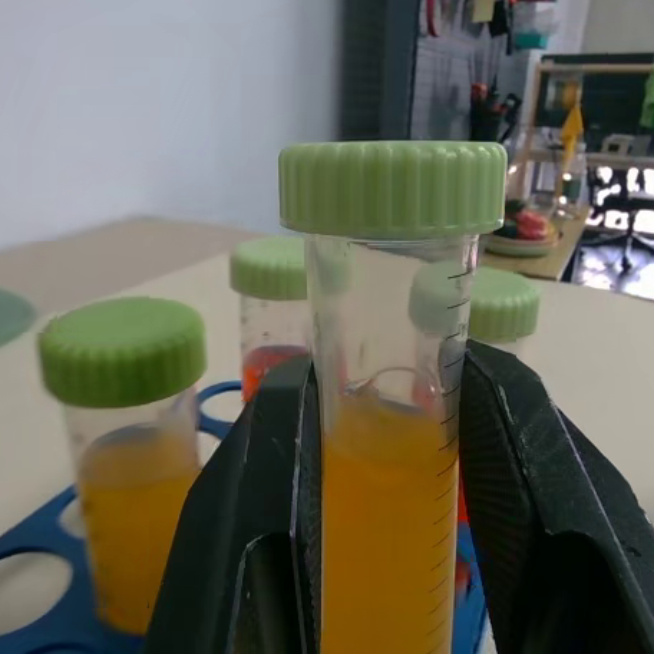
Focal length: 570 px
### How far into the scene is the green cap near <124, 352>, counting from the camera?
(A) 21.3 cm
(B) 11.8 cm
(B)

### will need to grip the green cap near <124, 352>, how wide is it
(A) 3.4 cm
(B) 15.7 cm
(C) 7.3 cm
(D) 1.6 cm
(A)

